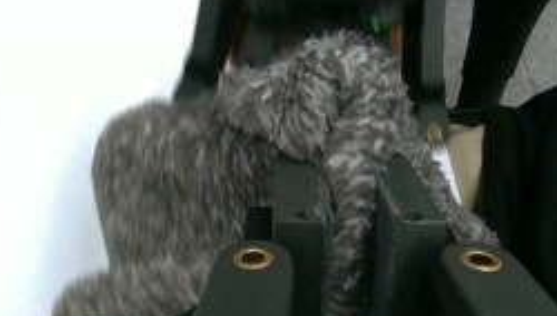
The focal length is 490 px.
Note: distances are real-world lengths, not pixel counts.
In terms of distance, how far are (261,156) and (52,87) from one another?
27.0 centimetres

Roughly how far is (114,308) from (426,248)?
85 millimetres

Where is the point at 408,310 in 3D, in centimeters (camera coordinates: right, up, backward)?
(2.1, -2.4, -7.6)

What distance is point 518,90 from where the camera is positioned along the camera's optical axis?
1122 mm

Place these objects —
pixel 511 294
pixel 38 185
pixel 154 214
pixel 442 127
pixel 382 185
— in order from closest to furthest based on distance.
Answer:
pixel 511 294
pixel 382 185
pixel 154 214
pixel 442 127
pixel 38 185

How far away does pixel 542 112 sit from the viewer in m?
0.44

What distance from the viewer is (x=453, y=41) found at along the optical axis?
3.885 ft

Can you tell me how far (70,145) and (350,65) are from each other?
252mm

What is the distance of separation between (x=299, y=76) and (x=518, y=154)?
0.37m

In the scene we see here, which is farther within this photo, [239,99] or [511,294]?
[239,99]

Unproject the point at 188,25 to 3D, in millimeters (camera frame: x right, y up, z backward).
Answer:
(-64, 94, -344)

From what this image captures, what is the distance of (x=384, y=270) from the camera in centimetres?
7.8

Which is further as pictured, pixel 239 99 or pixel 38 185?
pixel 38 185

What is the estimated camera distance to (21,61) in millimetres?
329

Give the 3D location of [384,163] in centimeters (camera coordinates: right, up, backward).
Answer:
(2.0, -0.1, -8.9)

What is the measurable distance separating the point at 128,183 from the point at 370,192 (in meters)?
0.05

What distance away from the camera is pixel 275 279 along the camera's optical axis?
64 mm

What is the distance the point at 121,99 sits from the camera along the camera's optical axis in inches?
12.47

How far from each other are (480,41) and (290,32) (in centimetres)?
41.5

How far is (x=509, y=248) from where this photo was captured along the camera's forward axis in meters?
0.36

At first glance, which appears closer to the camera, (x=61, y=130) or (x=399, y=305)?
(x=399, y=305)

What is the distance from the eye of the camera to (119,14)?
34.8cm

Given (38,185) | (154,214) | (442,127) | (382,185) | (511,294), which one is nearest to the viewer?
(511,294)
